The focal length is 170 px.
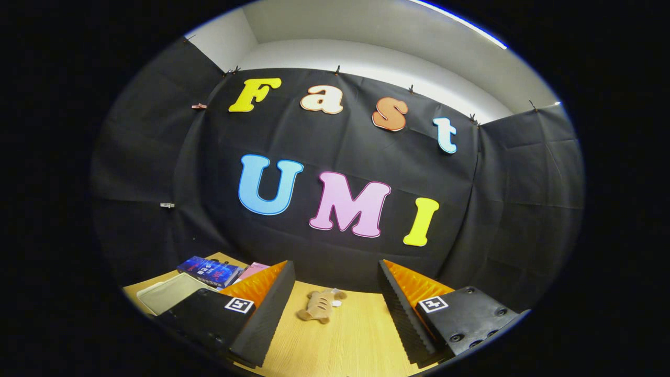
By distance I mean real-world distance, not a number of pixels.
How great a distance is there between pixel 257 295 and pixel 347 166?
31.77 inches

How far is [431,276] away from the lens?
861 mm

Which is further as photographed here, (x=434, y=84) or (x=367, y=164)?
(x=434, y=84)

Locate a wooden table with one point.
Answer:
[345,340]

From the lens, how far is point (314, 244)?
82.7cm

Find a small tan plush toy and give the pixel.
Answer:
(319,305)

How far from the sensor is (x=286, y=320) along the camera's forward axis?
426 mm

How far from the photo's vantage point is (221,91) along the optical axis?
843 mm

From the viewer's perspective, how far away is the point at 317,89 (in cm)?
86.6

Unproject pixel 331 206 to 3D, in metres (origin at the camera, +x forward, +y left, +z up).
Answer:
(0.836, 0.041, -0.064)

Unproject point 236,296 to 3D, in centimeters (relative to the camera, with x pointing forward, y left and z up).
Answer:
(7.5, 6.4, -7.3)

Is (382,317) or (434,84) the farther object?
(434,84)

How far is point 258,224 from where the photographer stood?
82.4cm

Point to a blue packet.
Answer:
(208, 270)

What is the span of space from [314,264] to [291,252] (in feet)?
0.459

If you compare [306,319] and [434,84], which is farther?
[434,84]

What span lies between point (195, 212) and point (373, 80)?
1547 mm

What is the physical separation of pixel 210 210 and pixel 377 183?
3.252ft

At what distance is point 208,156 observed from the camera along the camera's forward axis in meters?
0.825

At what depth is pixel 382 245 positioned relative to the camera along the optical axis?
848mm
